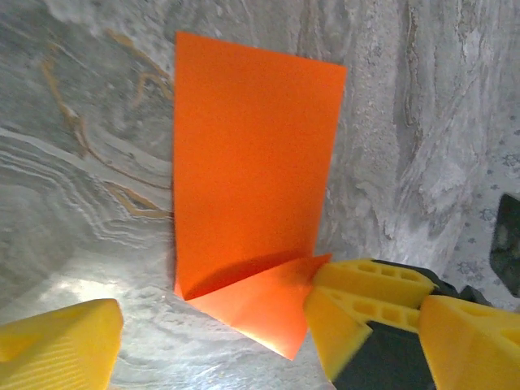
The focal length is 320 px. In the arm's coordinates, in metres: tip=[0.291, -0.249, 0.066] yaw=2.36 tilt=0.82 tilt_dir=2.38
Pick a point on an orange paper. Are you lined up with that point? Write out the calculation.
Orange paper: at (257, 111)
Going straight down, the gripper lands at: (174, 247)
Offset right in the image ≈ 0.044 m
Offset up in the image ≈ 0.047 m
Image right, in the arm's axes = (cos(yaw), sin(yaw)) = (cos(2.36), sin(2.36)) = (-0.710, 0.704)
Image up, in the arm's axes = (-sin(yaw), cos(yaw)) = (-0.704, -0.710)
Move = offset right × image right + offset up × image up = 0.044 × (-0.710, 0.704) + 0.047 × (-0.704, -0.710) = (-0.064, -0.002) m
Target = tip + move = (0.291, -0.249) + (-0.064, -0.002) = (0.227, -0.251) m
Length of the move = √((-0.064)² + (-0.002)²) = 0.064 m
Lined up (within 0.02 m)? 0.064 ≥ 0.02, so no
